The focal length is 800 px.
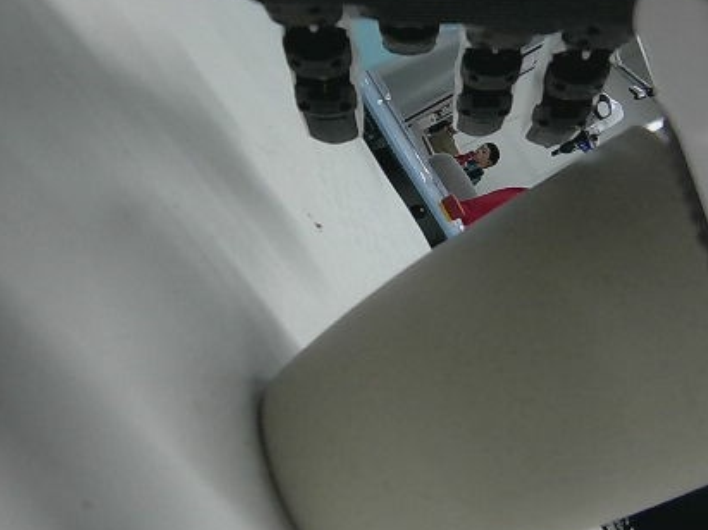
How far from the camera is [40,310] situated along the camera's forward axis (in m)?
0.13

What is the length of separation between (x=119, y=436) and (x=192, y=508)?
0.066 ft

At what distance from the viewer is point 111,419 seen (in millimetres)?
134

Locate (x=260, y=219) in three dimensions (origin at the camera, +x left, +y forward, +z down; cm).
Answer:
(3.1, 26.8, -1.5)

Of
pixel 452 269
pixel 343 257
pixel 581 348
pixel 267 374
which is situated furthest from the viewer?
pixel 343 257

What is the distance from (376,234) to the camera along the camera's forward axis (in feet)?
1.55

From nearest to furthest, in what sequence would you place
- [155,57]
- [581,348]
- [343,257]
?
[581,348]
[155,57]
[343,257]

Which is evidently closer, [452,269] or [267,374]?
[452,269]

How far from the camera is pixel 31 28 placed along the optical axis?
17.8 centimetres

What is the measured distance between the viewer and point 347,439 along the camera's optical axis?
0.537 ft

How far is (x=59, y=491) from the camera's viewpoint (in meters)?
0.11

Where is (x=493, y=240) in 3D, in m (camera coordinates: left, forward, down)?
(-0.029, 0.161, -0.005)

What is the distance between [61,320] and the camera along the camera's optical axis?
0.441 ft

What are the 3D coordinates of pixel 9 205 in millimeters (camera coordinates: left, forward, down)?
(57, 137, -10)

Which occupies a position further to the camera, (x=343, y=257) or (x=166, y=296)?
(x=343, y=257)

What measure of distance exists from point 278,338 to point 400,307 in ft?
0.22

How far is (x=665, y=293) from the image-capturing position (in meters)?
0.14

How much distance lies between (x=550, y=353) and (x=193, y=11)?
0.24 meters

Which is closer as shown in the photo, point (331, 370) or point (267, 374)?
point (331, 370)

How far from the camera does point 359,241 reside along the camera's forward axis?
410 mm

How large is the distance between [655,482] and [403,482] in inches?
1.87

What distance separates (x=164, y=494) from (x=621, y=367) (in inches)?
3.20

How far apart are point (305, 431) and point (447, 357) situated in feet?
0.12
